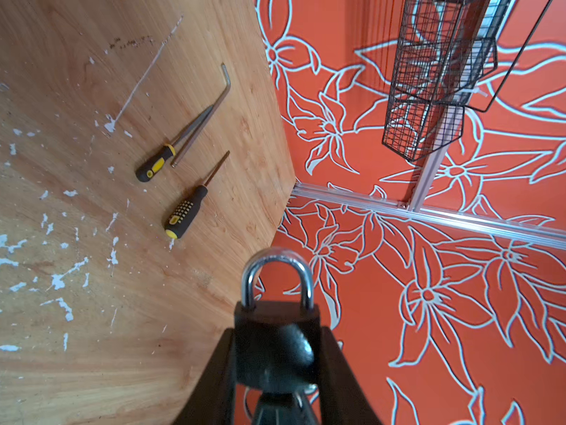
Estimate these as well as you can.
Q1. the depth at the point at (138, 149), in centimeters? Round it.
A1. Approximately 29 centimeters.

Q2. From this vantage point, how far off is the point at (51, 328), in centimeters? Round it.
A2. 24 centimeters from the camera.

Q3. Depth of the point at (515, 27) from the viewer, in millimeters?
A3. About 362 millimeters from the camera.

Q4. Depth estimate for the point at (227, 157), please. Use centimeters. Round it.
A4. Roughly 46 centimeters.

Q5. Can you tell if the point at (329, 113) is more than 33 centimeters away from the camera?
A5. Yes.

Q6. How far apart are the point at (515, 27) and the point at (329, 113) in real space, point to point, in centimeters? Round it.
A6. Straight line: 34 centimeters.

